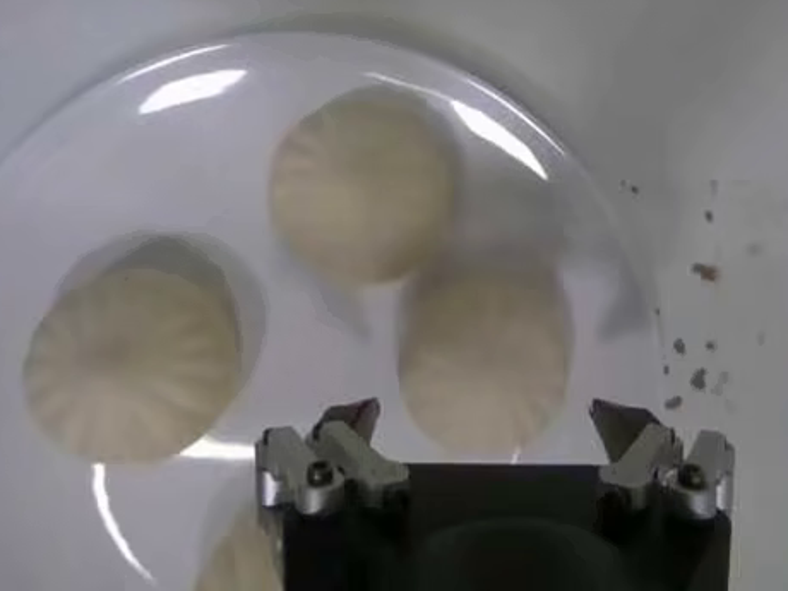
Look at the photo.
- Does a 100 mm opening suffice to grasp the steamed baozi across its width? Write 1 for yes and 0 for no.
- 1
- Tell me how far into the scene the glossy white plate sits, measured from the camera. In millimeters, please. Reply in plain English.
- The distance from the camera to the glossy white plate comes out to 232 mm.
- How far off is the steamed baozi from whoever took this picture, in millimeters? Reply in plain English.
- The distance from the camera to the steamed baozi comes out to 232 mm.
